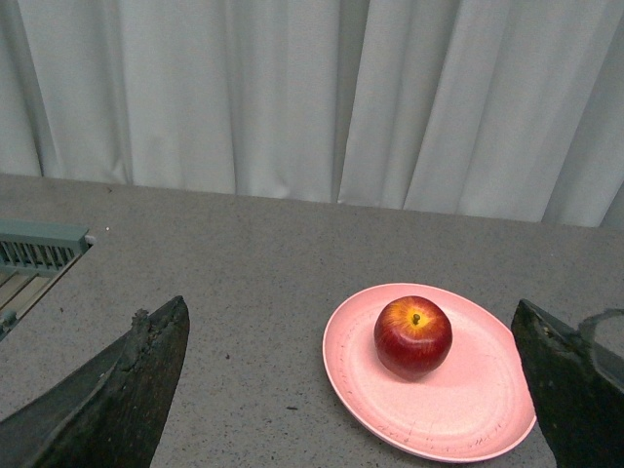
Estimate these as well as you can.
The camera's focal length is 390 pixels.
Do you know how wide the apple at (x=412, y=327) is? 7.8cm.
Work out how far the plate at (x=469, y=411) is from the camera's viewpoint. 38.9cm.
